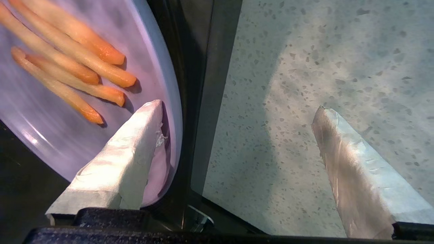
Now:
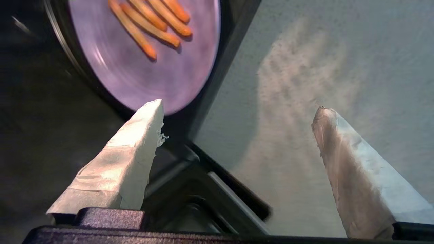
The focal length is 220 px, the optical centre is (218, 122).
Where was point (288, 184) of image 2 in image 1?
out of view
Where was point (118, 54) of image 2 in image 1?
[62, 123]
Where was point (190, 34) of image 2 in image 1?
[135, 82]
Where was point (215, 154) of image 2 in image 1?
[232, 207]
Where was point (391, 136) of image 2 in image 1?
out of view
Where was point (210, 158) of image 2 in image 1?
[227, 213]
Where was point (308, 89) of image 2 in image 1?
[352, 112]
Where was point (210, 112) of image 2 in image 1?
[211, 159]
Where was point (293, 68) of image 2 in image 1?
[318, 85]
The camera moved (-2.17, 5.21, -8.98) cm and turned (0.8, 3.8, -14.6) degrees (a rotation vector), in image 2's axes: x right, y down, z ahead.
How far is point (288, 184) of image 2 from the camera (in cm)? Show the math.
Same point in image 1: out of view, so can't triangulate
Estimated depth ≈ 28.3 cm
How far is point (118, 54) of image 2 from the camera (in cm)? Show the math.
Same point in image 1: (62, 123)
Lens distortion: small
Corrected for the turn = (62, 123) rotated by (-0.8, -3.8, 14.6) degrees = (44, 83)
Disparity in x = 44 − 118 = -74 px
Pixels from centre = 44 − 218 = -174 px
Depth = (focal length × move right − pixels from centre × move ahead) ÷ disparity = (220 × (-2.17) − (-174) × (-8.98)) ÷ (-74) = (-477.4 − 1562.52) ÷ (-74) = -2039.92 ÷ (-74) = 27.6 cm
